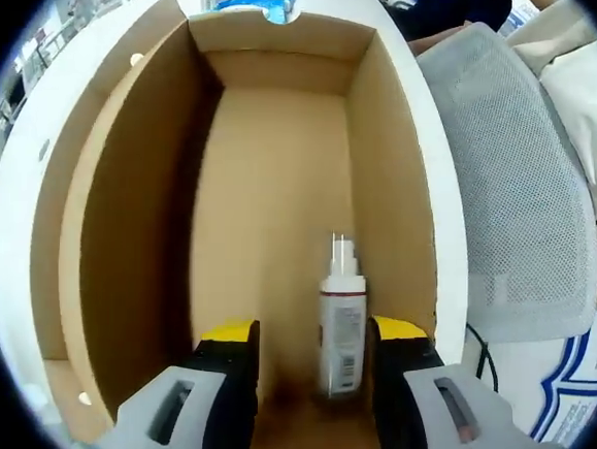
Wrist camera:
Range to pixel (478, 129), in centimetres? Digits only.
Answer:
19.8
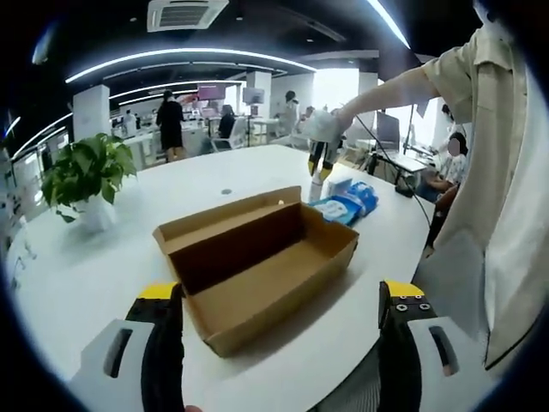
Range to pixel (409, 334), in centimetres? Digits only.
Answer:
4.6
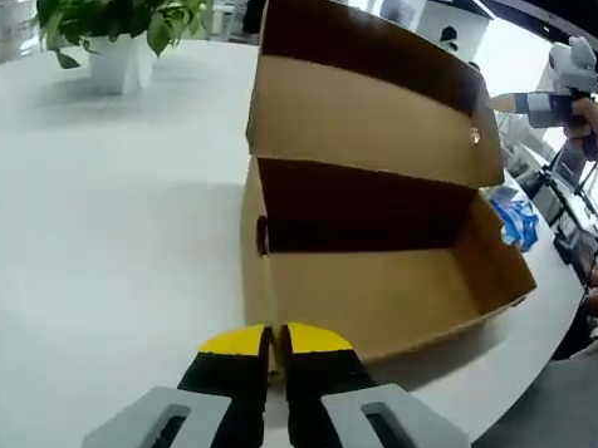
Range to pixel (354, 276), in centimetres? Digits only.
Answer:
24.3
